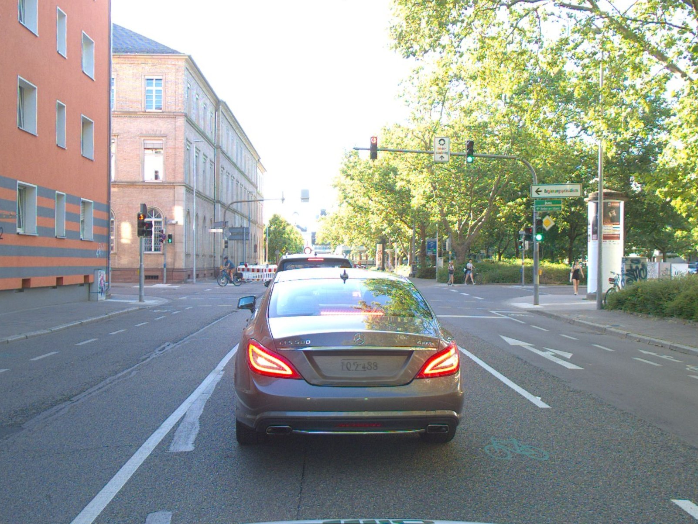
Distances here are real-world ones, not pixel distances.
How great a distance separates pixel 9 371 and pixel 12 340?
400 centimetres

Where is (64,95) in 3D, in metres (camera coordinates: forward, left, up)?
(22.36, 9.09, 5.06)

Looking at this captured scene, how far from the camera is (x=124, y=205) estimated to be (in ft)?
144

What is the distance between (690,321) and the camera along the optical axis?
1743 centimetres

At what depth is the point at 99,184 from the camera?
25.9m

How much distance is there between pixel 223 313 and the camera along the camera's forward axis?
69.7ft

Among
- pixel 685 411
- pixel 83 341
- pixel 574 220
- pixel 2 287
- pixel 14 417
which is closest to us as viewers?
pixel 14 417

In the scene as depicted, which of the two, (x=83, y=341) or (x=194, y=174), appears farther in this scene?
(x=194, y=174)

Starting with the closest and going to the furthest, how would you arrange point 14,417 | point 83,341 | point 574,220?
point 14,417
point 83,341
point 574,220

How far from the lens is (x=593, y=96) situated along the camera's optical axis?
21.7 meters

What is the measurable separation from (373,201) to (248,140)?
15.3 m

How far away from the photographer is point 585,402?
25.9 feet

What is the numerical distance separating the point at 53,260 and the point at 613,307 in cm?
1742

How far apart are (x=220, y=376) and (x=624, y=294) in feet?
51.2

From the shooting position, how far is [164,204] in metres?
44.0

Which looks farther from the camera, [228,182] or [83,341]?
[228,182]

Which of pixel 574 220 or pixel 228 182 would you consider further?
pixel 228 182

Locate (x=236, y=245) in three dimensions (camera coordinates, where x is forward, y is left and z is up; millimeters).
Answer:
(69306, 11063, 1590)

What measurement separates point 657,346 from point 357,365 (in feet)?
35.8

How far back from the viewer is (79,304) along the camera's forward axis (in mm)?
23241

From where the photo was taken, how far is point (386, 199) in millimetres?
71321

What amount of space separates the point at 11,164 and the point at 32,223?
2.25 metres

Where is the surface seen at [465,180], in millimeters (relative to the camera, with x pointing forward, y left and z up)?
(46778, -7723, 5116)
